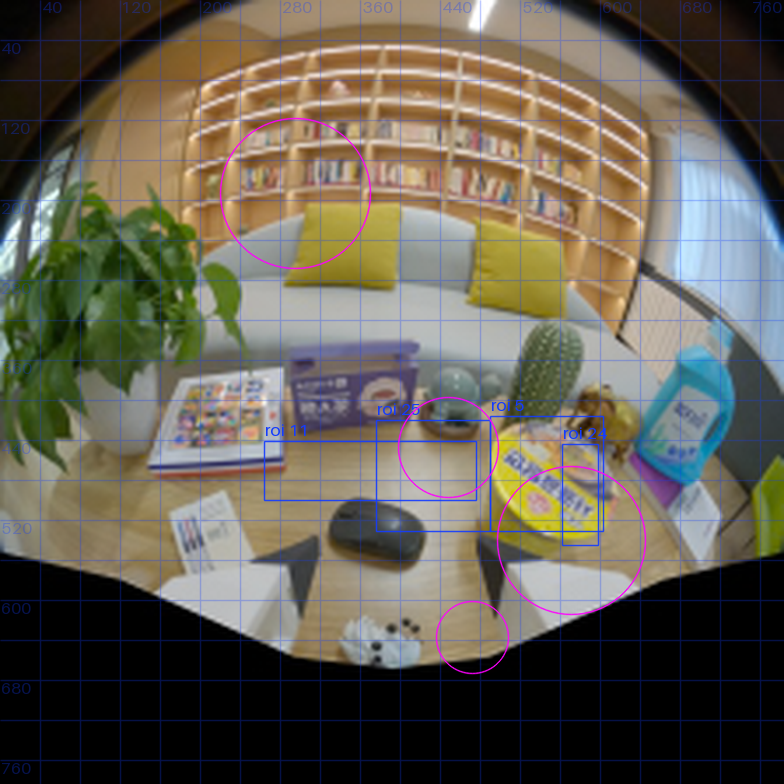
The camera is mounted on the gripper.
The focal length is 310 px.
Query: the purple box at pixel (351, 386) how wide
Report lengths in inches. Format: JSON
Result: {"answer_in": 6.0}
